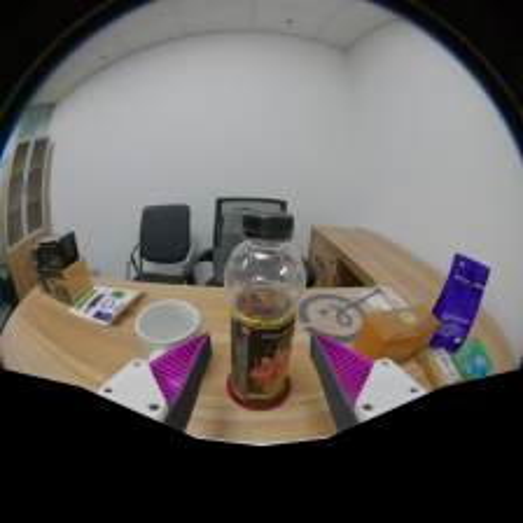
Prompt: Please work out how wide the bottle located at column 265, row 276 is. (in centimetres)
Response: Approx. 5.1 centimetres.

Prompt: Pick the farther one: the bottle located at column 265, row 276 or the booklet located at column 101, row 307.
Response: The booklet.

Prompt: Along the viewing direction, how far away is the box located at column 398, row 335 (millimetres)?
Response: Approx. 231 millimetres.

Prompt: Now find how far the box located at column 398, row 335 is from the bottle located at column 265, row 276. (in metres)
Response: Approx. 0.232 metres.

